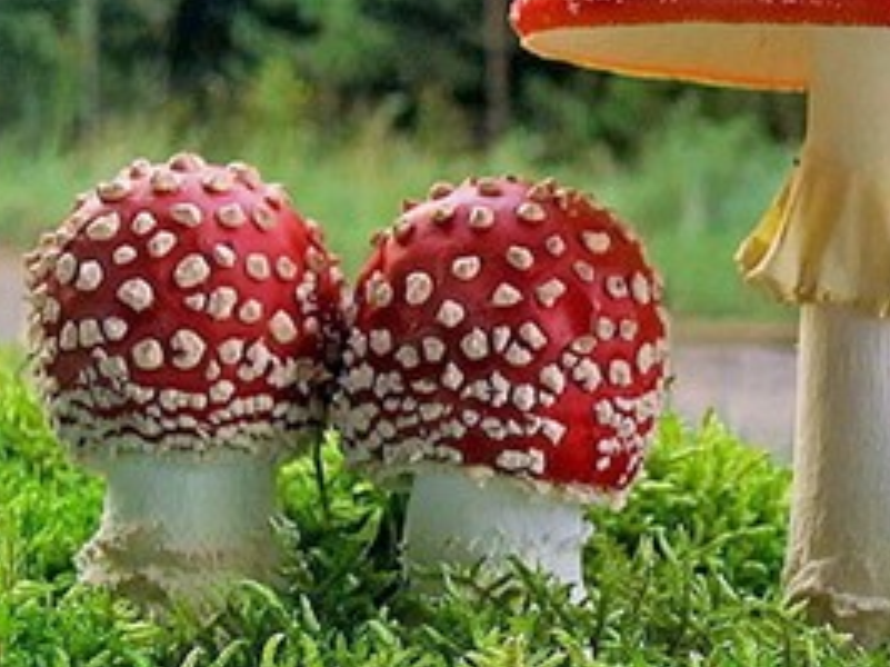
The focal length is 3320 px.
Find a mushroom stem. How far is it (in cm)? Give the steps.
Position in the image: (865, 328)
Edges: (865, 28), (865, 641)
Span in the image = 641 - 28 = 613 px
Real span ≈ 10.8 cm
Distance from the camera = focal length * real span / span in the image = 3320 * 10.8 / 613 = 58.5 cm
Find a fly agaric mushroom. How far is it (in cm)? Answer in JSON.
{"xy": [871, 58], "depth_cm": 57.3}
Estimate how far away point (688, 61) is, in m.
0.609
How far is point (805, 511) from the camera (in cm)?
60.1
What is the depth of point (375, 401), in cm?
55.2
